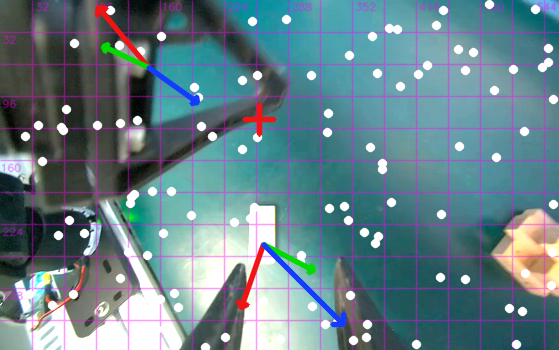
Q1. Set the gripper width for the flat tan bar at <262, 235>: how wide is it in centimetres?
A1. 3.2

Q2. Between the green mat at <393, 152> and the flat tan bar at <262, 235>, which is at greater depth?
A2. green mat

